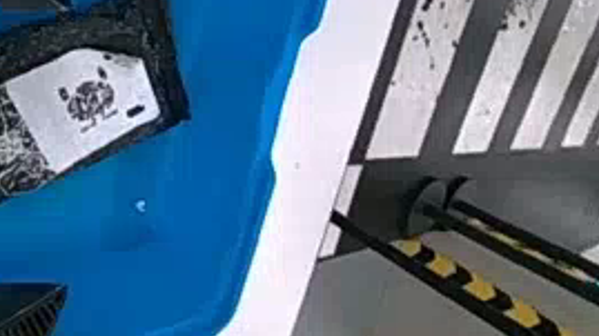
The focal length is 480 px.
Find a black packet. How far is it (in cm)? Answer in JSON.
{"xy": [56, 70], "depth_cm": 22.4}
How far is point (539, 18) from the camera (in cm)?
242.6
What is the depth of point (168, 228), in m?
0.327
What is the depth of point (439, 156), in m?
2.313
